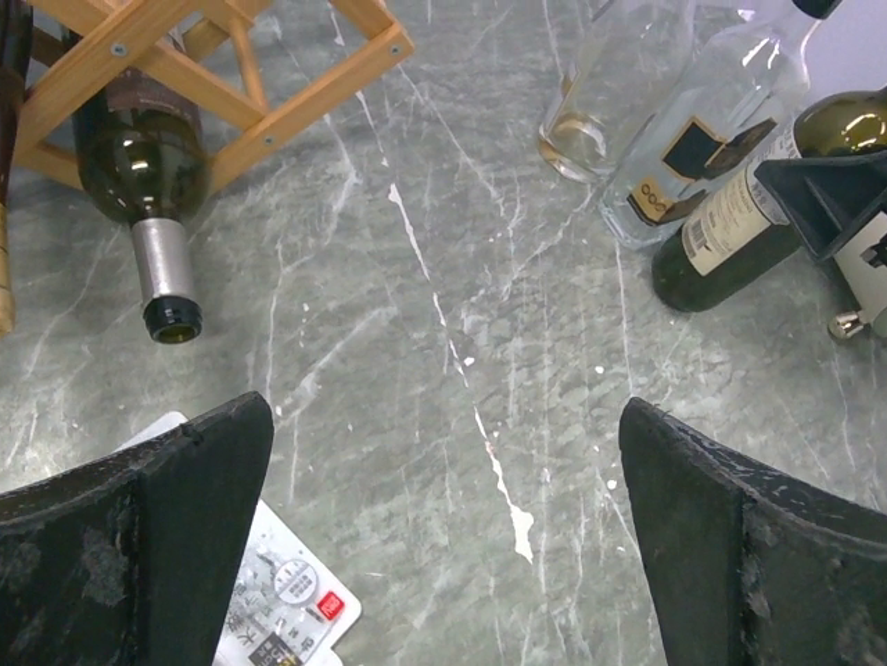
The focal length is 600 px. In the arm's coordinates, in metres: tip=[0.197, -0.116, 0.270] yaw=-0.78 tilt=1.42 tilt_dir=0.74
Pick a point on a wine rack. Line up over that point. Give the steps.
Wine rack: pixel (312, 95)
Where the gripper would land: (330, 568)
Error right in the image ~ -0.057 m
Error up in the image ~ 0.261 m
Image right, in the arm's axes = (cos(yaw), sin(yaw)) = (cos(-0.78), sin(-0.78)) = (0.711, -0.703)
Image up, in the arm's axes = (-sin(yaw), cos(yaw)) = (0.703, 0.711)
Move = error right * image right + error up * image up = -0.057 * (0.711, -0.703) + 0.261 * (0.703, 0.711) = (0.143, 0.226) m
Goal = tip + move = (0.197, -0.116) + (0.143, 0.226) = (0.340, 0.110) m
Length of the move = sqrt(0.143**2 + 0.226**2) = 0.267 m
Lined up to begin with (within 0.02 m)? 0.267 >= 0.02, so no
